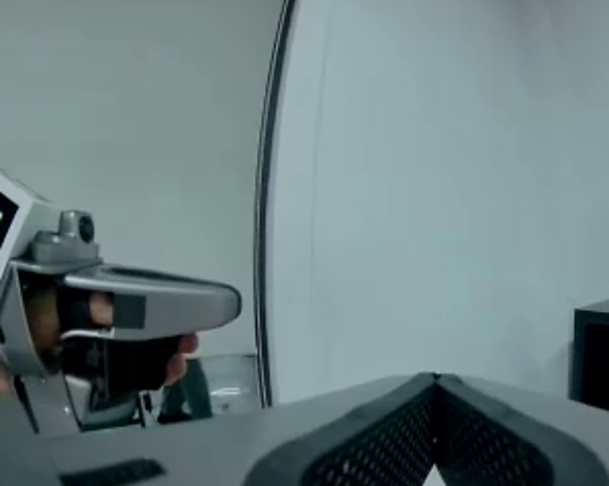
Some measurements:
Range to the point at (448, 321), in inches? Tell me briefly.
Looking through the camera, the point at (448, 321) is about 35.2 inches away.
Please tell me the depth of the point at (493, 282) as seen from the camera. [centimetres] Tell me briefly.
Looking through the camera, the point at (493, 282) is about 93.8 centimetres away.
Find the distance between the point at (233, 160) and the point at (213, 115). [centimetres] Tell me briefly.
The estimated distance from the point at (213, 115) to the point at (233, 160) is 15.6 centimetres.
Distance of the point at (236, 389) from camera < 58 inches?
Yep
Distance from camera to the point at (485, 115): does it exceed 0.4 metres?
Yep
